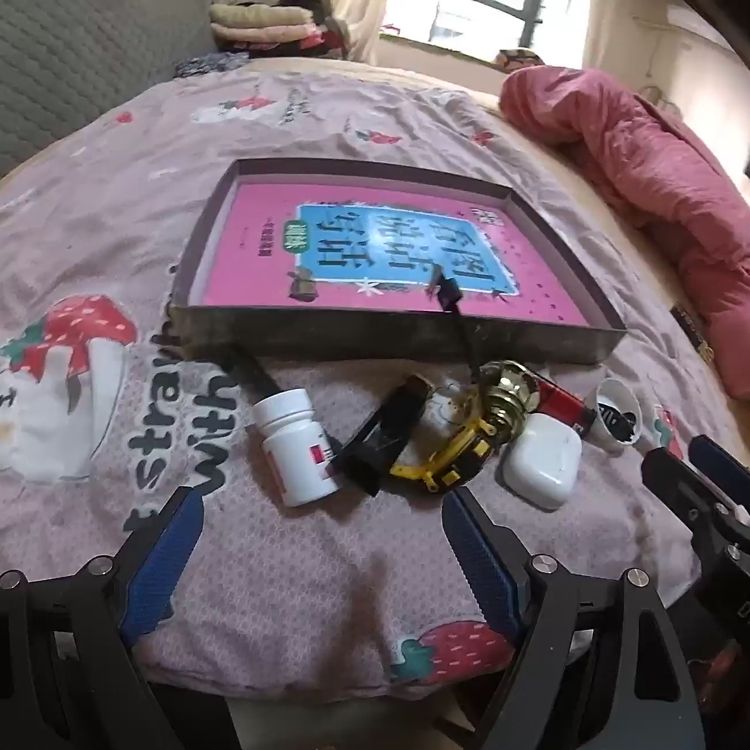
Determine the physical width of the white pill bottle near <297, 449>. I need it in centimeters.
2.7
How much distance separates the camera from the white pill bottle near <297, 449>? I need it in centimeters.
14.4
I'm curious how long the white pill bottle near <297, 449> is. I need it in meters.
0.047
